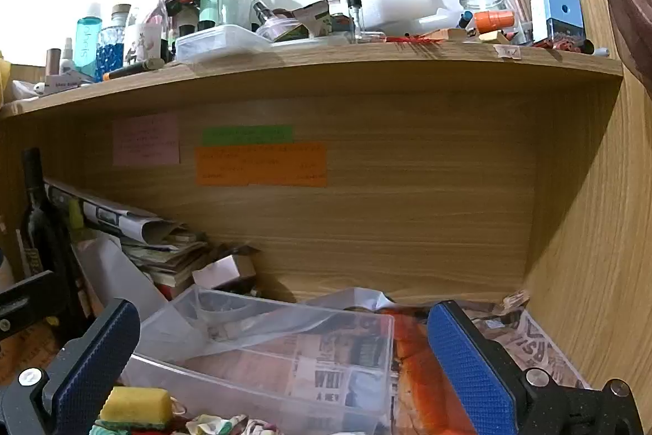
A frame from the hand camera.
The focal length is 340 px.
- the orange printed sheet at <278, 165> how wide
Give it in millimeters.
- Approximately 60mm
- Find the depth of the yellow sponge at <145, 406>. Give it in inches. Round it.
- Approximately 9in
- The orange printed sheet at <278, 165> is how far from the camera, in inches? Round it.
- Approximately 20in
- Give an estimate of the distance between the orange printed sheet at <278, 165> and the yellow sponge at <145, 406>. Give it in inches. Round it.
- Approximately 14in
